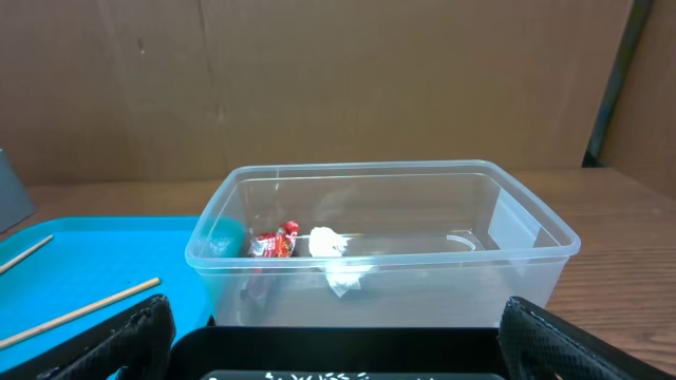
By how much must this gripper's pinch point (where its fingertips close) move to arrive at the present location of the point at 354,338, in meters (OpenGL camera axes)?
(0.015, -0.078, -0.163)

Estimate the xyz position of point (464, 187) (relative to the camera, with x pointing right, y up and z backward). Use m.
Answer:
(0.159, 0.001, -0.422)

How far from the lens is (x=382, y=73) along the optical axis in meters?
0.553

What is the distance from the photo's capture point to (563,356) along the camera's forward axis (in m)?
0.069

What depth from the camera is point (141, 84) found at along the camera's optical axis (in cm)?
54.9

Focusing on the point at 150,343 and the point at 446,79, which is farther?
the point at 446,79

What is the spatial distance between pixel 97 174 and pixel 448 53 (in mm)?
648

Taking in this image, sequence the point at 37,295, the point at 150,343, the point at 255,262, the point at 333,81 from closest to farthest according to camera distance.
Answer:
the point at 150,343, the point at 255,262, the point at 37,295, the point at 333,81

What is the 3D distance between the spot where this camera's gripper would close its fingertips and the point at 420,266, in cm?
17.6

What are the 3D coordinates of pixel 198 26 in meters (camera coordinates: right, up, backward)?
(-0.206, 0.244, -0.513)

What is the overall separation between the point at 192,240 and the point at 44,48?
48.0 cm

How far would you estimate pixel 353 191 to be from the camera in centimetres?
42.7

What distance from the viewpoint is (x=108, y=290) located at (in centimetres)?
36.4

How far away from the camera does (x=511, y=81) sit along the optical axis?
0.567 metres

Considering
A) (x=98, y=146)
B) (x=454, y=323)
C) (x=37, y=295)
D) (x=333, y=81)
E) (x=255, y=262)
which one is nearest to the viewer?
(x=255, y=262)

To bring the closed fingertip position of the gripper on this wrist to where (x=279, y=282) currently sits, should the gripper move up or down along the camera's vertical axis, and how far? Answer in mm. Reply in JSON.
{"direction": "down", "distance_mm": 37}

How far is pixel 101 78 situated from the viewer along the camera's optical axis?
542mm

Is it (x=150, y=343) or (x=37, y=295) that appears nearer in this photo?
(x=150, y=343)

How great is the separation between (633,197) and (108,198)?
840 mm

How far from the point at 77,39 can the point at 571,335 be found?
67.6 cm

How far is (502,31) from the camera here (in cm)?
53.0

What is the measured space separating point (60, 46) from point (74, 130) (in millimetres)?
135

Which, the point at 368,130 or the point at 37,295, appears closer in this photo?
the point at 37,295

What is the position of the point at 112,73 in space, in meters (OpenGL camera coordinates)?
(-0.354, 0.183, -0.539)

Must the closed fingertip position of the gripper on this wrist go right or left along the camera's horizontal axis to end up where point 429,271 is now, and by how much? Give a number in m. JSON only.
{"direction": "right", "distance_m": 0.072}

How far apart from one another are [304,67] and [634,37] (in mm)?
540

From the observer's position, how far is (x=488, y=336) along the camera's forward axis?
25.1 centimetres
